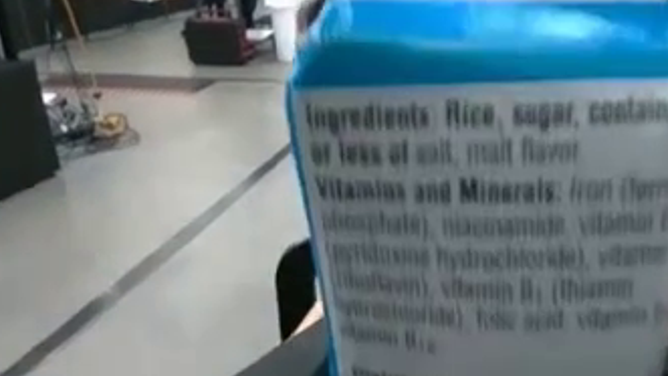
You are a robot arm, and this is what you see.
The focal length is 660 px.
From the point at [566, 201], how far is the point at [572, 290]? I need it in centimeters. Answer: 0.9 cm
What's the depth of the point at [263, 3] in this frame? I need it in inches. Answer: 208.4 in
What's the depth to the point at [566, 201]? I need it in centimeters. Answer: 5.8 cm
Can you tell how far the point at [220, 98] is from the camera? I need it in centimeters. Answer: 428.2 cm
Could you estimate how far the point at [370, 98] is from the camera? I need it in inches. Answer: 2.4 in
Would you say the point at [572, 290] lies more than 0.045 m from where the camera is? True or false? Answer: true
